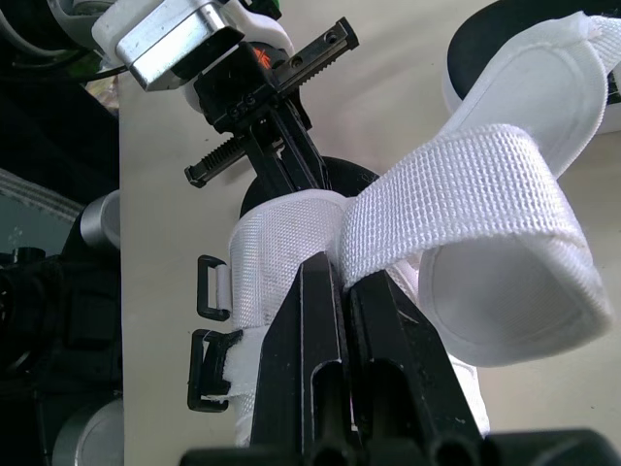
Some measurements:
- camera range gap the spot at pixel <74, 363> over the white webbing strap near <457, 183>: 10.0 inches
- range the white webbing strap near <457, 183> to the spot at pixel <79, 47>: 10.9 inches
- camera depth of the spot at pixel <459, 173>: 2.8 inches
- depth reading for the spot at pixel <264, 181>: 7.4 inches
